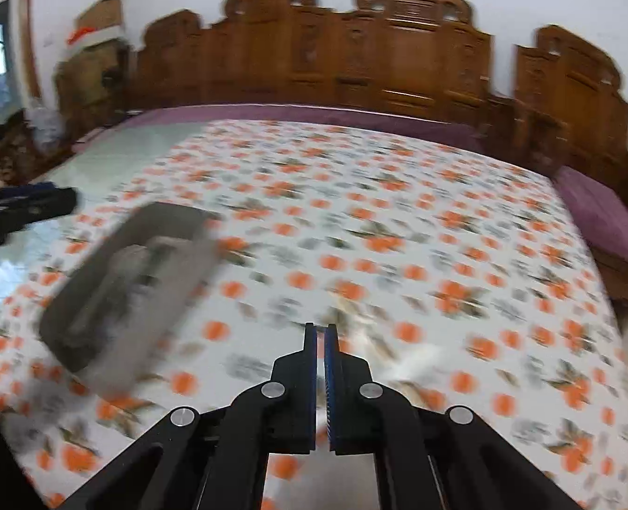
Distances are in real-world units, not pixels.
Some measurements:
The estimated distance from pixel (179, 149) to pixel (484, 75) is 116.8 cm.
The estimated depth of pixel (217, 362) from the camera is 22.1 cm.
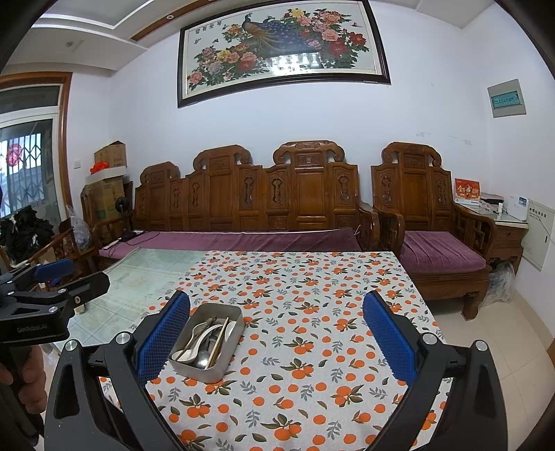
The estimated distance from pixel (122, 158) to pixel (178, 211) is 105.1 cm.
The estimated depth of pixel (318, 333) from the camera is 47.0 cm.
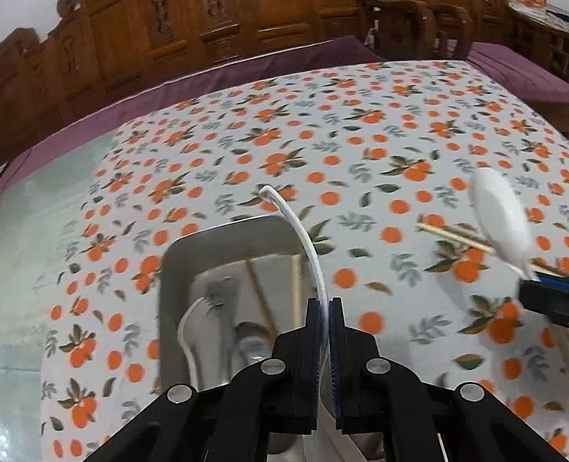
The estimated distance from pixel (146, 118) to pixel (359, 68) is 47.6 cm.
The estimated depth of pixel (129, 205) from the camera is 39.4 cm.
